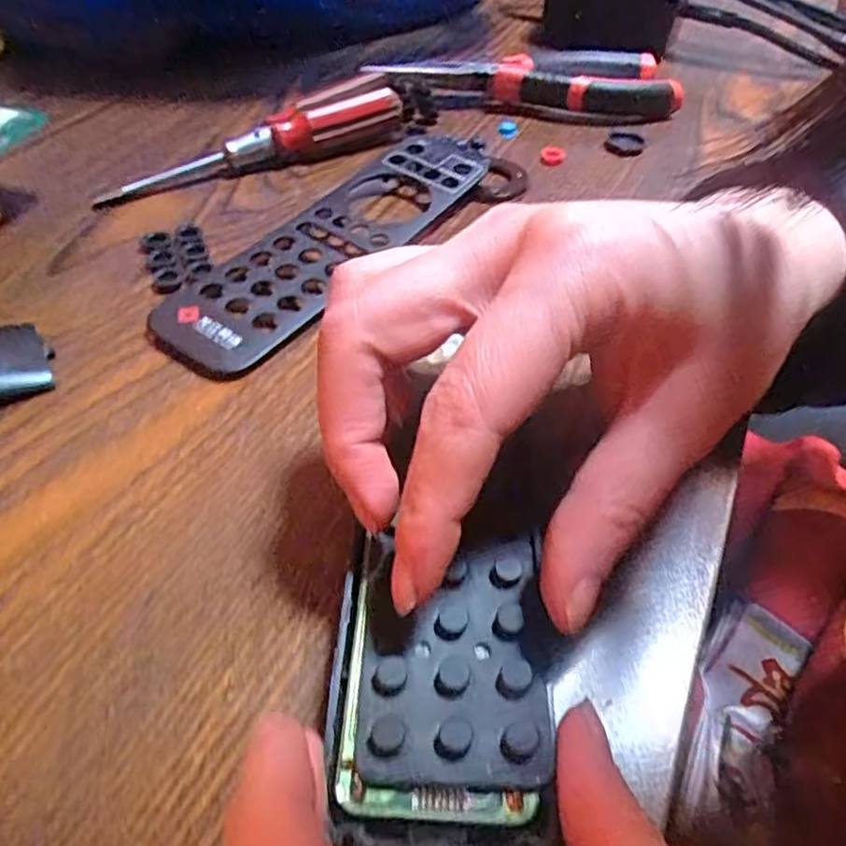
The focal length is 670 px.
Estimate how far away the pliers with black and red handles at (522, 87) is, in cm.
33.5
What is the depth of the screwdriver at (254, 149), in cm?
28.6
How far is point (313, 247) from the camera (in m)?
0.251
